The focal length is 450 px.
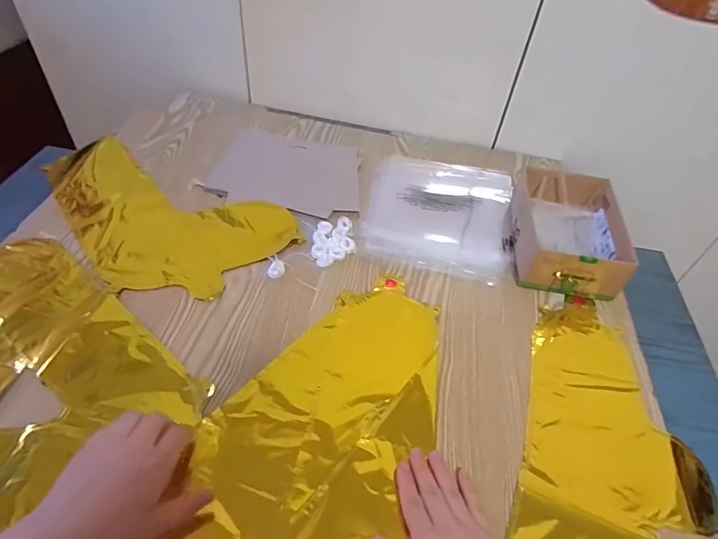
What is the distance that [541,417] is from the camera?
472 millimetres

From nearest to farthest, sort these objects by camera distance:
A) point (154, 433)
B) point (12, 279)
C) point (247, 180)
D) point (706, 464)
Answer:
point (154, 433), point (706, 464), point (12, 279), point (247, 180)

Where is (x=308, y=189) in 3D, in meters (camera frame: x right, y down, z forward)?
(-0.088, -0.139, 0.789)

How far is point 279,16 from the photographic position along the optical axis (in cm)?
77.1

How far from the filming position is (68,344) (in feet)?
1.569

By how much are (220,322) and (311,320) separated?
0.104 metres

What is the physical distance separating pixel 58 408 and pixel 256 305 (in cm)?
21.7

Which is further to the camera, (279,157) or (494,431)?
(279,157)

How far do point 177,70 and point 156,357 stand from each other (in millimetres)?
805

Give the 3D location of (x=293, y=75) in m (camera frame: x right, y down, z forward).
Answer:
(-0.122, -0.362, 0.848)

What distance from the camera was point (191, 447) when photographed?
1.378 ft

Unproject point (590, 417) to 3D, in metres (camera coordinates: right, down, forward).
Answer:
(0.241, 0.154, 0.473)

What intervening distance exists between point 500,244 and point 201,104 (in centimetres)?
59.6

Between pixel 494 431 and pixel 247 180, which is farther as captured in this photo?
pixel 247 180

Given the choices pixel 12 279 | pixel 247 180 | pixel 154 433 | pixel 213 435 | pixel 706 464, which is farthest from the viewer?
pixel 247 180

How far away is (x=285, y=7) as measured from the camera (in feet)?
2.511

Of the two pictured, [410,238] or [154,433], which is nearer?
[154,433]

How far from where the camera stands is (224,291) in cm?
55.2

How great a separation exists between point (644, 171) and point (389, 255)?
57.9 cm

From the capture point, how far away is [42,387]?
0.451 m

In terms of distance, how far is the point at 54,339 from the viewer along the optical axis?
18.87 inches

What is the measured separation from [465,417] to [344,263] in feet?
0.796

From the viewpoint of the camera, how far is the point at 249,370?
0.483 meters
